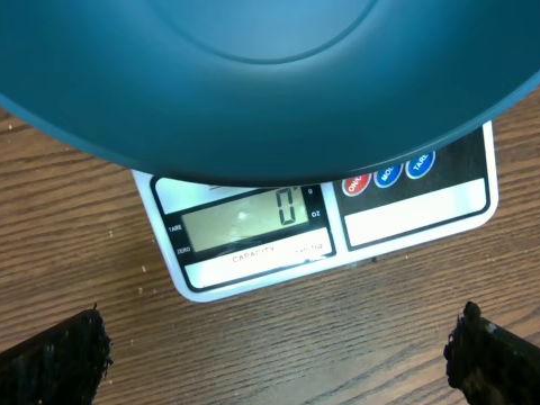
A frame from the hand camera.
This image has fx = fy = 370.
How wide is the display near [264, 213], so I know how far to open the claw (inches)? 0.7 inches.
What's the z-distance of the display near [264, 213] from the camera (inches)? 6.2 inches.
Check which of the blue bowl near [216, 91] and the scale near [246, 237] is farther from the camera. The scale.
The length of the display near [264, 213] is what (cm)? 5.1 centimetres.
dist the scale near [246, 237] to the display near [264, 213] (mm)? 14 millimetres.
